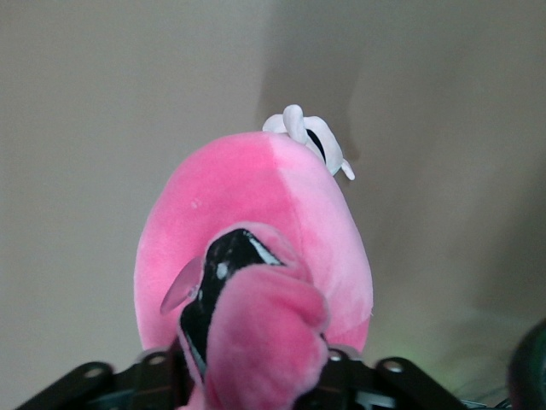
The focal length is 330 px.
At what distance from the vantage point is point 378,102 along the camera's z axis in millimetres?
456

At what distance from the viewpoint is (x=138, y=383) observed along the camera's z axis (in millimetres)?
100

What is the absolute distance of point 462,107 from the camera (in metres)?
0.460

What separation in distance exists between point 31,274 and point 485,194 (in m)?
0.769

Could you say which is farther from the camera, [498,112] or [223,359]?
[498,112]

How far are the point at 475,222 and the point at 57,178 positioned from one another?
66.4 cm

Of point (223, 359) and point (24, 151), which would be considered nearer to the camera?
point (223, 359)

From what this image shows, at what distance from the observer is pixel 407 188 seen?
1.678 ft

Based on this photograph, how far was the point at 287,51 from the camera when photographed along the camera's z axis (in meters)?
0.427

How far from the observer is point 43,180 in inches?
19.47

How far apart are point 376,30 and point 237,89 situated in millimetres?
194

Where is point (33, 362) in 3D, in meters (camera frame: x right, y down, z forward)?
(-0.486, 0.314, 0.659)

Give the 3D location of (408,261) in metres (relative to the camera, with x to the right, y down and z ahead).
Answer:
(0.230, 0.096, 0.569)

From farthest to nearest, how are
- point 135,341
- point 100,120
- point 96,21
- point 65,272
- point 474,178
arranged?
point 135,341 > point 65,272 > point 474,178 > point 100,120 > point 96,21

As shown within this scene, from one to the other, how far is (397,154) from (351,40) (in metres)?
0.173

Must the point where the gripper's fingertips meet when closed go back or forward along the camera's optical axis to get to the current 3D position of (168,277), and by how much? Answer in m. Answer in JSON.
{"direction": "back", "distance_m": 0.020}

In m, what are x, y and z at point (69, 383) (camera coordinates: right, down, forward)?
(-0.064, 0.055, 0.102)

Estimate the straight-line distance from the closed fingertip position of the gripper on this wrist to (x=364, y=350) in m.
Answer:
0.575

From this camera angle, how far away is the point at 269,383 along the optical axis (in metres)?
0.094

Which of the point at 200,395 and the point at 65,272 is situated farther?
the point at 65,272

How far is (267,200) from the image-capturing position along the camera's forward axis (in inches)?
5.57

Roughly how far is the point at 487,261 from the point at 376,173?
0.272 metres

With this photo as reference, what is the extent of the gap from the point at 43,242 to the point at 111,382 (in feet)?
1.777

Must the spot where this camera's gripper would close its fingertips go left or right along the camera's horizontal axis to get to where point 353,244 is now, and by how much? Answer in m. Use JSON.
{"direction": "right", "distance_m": 0.047}

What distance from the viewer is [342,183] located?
505mm

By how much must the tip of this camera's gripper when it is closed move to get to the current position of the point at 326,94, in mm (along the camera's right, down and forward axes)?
(81, -213, 286)

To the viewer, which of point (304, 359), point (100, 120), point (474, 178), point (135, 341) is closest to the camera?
point (304, 359)
